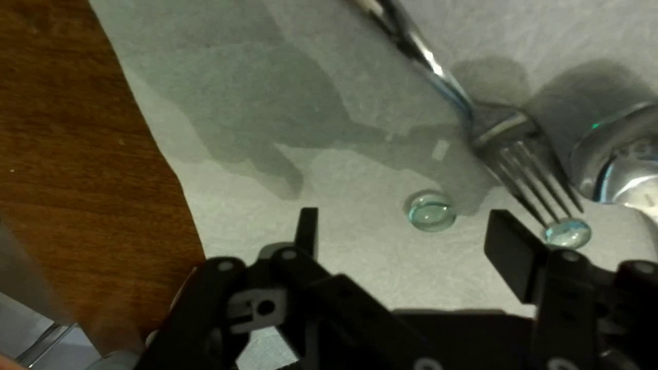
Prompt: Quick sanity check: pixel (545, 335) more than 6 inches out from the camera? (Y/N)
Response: N.

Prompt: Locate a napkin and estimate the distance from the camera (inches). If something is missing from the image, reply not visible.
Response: (360, 273), 9 inches

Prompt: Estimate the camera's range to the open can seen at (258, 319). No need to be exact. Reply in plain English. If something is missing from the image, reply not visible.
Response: not visible

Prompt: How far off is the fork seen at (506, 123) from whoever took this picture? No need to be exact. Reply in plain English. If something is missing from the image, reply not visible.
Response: Estimated at 6 inches.

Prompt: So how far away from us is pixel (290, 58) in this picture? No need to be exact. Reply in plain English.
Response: It's roughly 6 inches from the lens.

